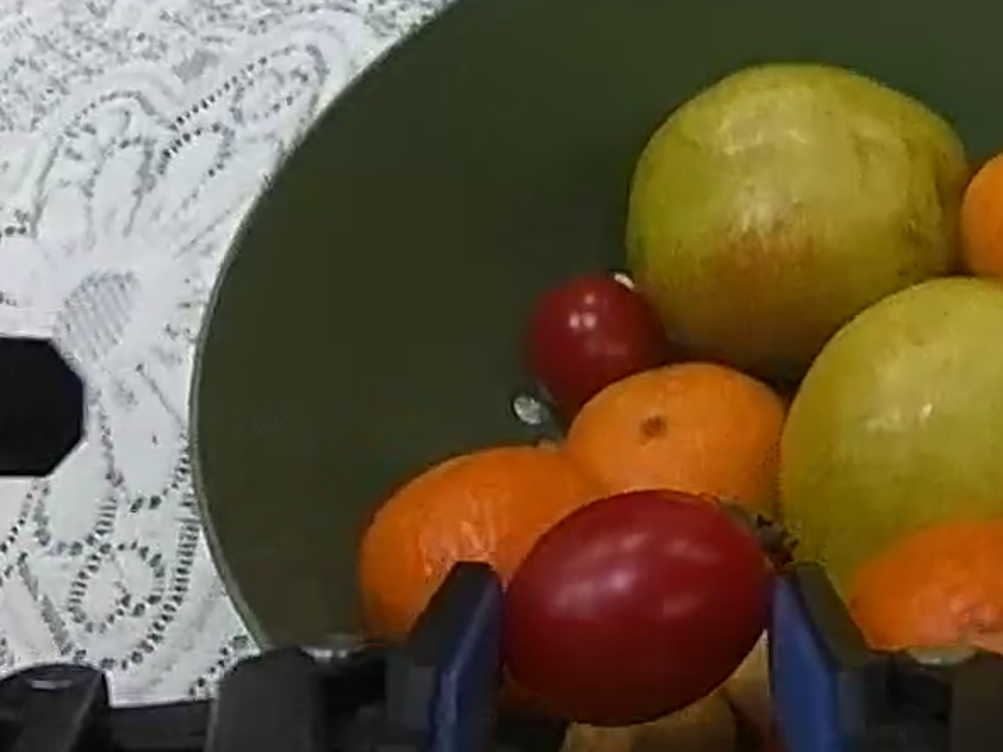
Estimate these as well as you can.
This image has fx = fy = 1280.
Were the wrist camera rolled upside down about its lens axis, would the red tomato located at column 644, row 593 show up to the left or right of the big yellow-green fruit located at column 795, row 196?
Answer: right
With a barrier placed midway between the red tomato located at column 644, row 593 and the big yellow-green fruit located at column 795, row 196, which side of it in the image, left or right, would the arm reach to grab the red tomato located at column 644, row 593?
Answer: left
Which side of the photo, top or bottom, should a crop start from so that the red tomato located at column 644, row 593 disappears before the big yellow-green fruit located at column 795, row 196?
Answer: bottom
